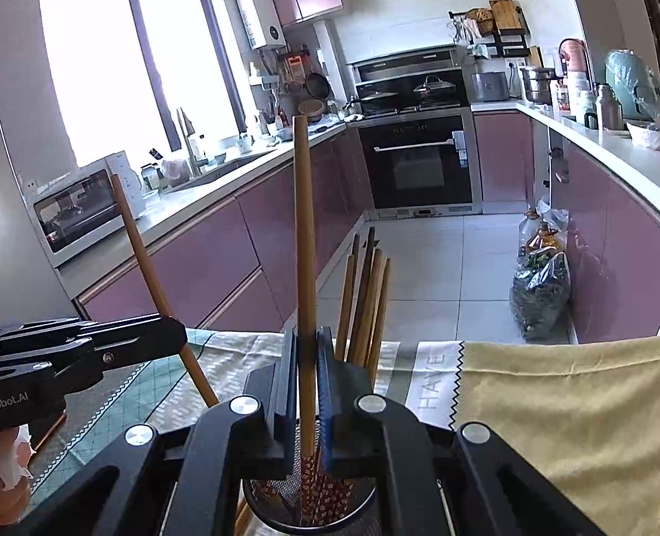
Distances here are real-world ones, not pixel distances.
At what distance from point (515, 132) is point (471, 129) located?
12.44 inches

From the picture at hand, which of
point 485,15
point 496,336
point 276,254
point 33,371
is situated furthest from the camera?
point 485,15

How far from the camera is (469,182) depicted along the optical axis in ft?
7.19

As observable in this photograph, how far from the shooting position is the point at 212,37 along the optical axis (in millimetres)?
1964

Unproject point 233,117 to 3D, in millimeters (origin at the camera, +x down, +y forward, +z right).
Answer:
(-1129, 2278, -706)

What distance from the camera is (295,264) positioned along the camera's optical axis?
1650mm

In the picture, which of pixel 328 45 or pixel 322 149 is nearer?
pixel 322 149

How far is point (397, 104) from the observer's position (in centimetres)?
223.9

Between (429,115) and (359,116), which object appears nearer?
(429,115)

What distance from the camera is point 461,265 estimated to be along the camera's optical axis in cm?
180.5

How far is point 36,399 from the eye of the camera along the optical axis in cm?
7.8

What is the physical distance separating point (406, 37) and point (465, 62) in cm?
51.6

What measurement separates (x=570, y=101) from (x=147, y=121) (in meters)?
2.22

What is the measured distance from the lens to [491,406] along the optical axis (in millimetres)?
276

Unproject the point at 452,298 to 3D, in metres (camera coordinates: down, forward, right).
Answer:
(0.153, 1.583, 0.604)

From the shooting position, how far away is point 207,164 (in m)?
1.69

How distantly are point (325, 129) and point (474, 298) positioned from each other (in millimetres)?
1357

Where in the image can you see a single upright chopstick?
[304,230]
